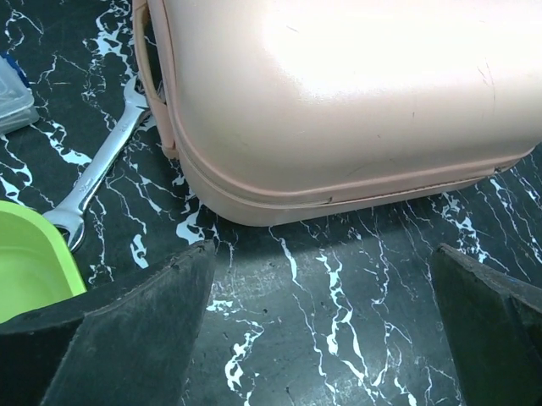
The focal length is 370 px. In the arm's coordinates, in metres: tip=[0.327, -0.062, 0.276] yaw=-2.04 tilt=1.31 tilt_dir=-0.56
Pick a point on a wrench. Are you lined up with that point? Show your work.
Wrench: pixel (65, 216)
Going straight down, the gripper lands at: (236, 321)
Gap right in the image: about -0.172 m
Gap up in the image: about 0.088 m
Image right, in the arm's axes = (cos(yaw), sin(yaw)) = (cos(-2.04), sin(-2.04)) = (-0.452, -0.892)
Image up, in the arm's axes = (-sin(yaw), cos(yaw)) = (0.892, -0.452)
Move = gap right * image right + gap up * image up = -0.172 * (-0.452, -0.892) + 0.088 * (0.892, -0.452) = (0.156, 0.114) m
Goal = tip + move = (0.327, -0.062) + (0.156, 0.114) = (0.483, 0.052) m
Length of the move = sqrt(0.156^2 + 0.114^2) = 0.193 m
Lined up (within 0.02 m)? 0.193 >= 0.02, so no
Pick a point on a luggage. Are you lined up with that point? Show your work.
Luggage: pixel (350, 105)
Going straight down, the gripper lands at: (236, 321)
Gap right in the image: about 0.034 m
Gap up in the image: about 0.116 m
Image right, in the arm's axes = (cos(yaw), sin(yaw)) = (cos(-2.04), sin(-2.04)) = (-0.452, -0.892)
Image up, in the arm's axes = (-sin(yaw), cos(yaw)) = (0.892, -0.452)
Move = gap right * image right + gap up * image up = 0.034 * (-0.452, -0.892) + 0.116 * (0.892, -0.452) = (0.088, -0.083) m
Goal = tip + move = (0.327, -0.062) + (0.088, -0.083) = (0.415, -0.145) m
Length of the move = sqrt(0.088^2 + (-0.083)^2) = 0.121 m
Lined up (within 0.02 m)? 0.121 >= 0.02, so no
